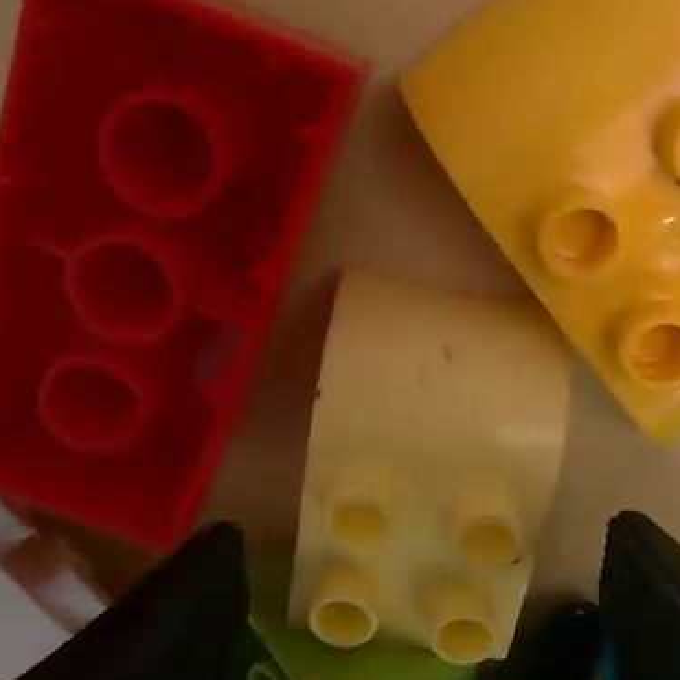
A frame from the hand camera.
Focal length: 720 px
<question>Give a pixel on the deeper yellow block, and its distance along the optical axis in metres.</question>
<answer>column 647, row 162, 0.075 m</answer>
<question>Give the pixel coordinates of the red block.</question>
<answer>column 252, row 107</answer>
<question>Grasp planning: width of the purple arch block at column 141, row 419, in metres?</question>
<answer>Purple arch block not visible.</answer>
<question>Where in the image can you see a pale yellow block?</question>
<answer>column 436, row 374</answer>
